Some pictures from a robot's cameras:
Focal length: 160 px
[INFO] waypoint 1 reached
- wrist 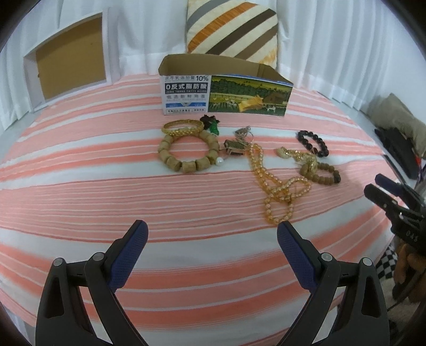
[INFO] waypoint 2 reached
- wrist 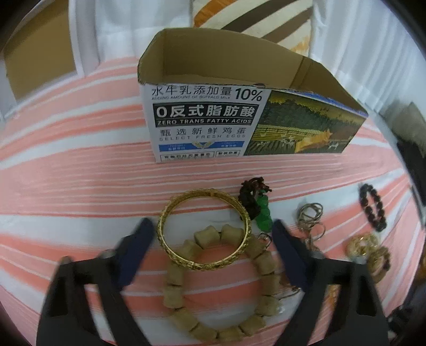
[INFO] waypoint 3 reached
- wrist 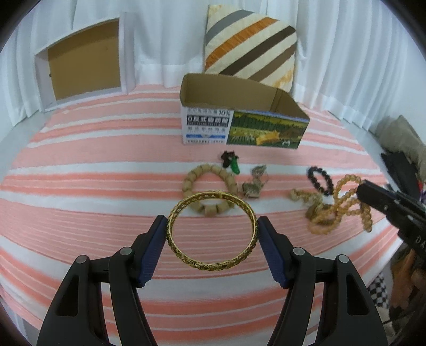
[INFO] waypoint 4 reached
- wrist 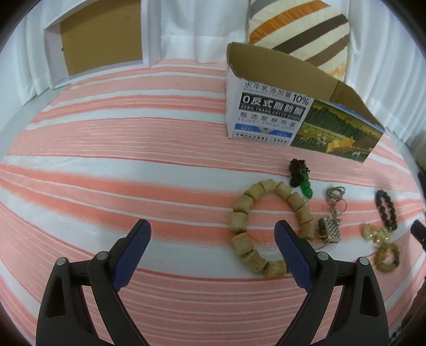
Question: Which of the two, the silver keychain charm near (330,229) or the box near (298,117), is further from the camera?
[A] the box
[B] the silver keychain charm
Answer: [A]

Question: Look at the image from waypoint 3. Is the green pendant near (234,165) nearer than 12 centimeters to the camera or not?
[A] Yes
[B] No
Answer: [B]

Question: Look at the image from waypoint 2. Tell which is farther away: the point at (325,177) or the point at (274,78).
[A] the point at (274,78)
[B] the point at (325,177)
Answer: [A]

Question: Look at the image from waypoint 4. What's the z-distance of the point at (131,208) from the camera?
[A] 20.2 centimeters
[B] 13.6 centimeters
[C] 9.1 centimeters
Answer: [B]

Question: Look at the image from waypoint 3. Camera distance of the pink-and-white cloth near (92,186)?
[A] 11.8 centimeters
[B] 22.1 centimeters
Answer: [B]

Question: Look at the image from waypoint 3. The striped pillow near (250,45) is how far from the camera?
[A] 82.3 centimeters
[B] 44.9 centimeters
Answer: [B]

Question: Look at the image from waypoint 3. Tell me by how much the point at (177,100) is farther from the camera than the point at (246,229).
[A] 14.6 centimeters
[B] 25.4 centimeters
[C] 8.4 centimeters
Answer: [B]

